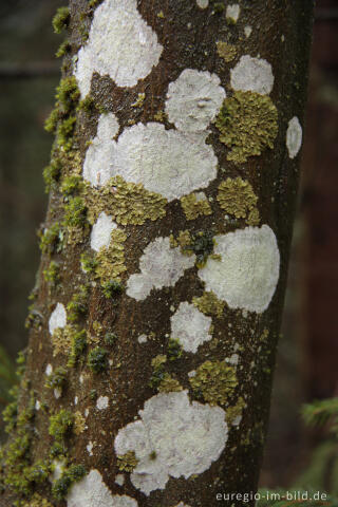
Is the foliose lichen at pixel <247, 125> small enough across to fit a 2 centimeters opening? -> no
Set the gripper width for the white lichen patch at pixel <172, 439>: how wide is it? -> ~8.6 centimeters
